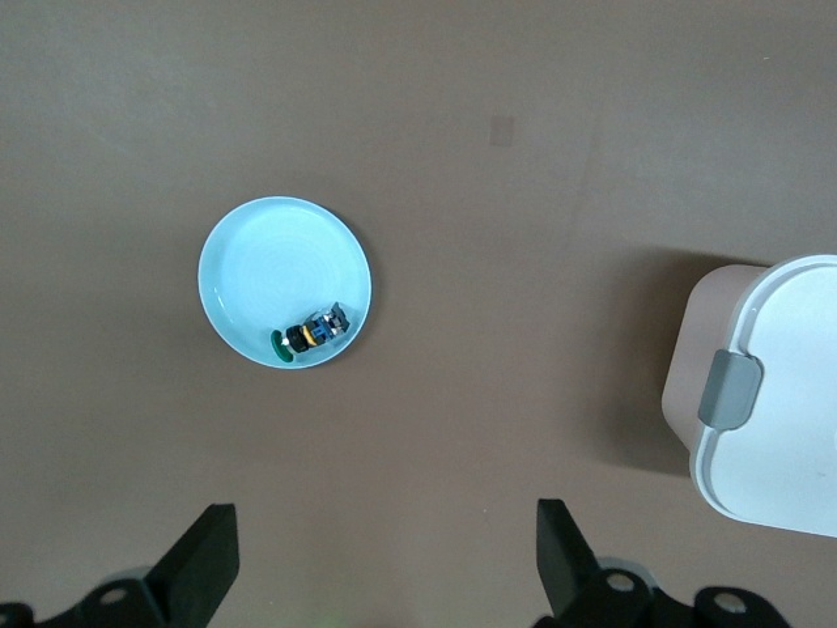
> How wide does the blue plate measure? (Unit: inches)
7.3 inches
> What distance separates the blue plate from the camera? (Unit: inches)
21.4 inches
